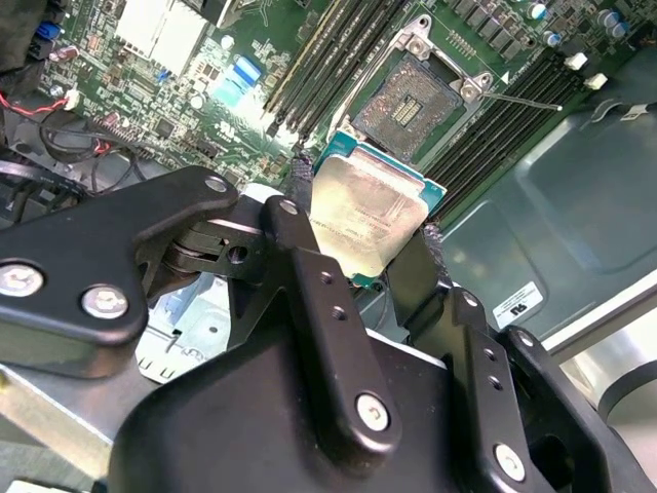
Determine whether point (x=386, y=186) or the socket at pixel (x=412, y=102) is closer to the camera.
1: point (x=386, y=186)
2: the socket at pixel (x=412, y=102)
Answer:
1: point (x=386, y=186)
Is point (x=597, y=460) at a shallower depth than the cpu at pixel (x=366, y=212)?
1: No
2: Yes
Answer:
2: Yes
What's the difference between how far point (x=611, y=352) is and how far point (x=252, y=251) is from the camera?
1: 22.8 cm
2: 11.5 cm
3: 5.8 cm
4: 2.9 cm
Answer:
1: 22.8 cm
Please determine how far apart the cpu at pixel (x=366, y=212) and the socket at pixel (x=412, y=102) are.
1: 74.5 cm
2: 16.2 cm
3: 159.6 cm
4: 34.8 cm
Answer:
2: 16.2 cm
how far past point (x=336, y=227) is point (x=485, y=32), depth-wise
1: 10.1 cm
2: 5.3 cm
Answer:
1: 10.1 cm
Depth estimate for point (x=373, y=309), please.
1: 36.6 cm
2: 125.4 cm
3: 19.8 cm
4: 67.8 cm
Answer:
1: 36.6 cm
Length of the straight line joining point (x=336, y=227) and point (x=597, y=460)?
1: 3.6 cm
2: 9.7 cm
3: 5.9 cm
4: 2.2 cm
Answer:
2: 9.7 cm
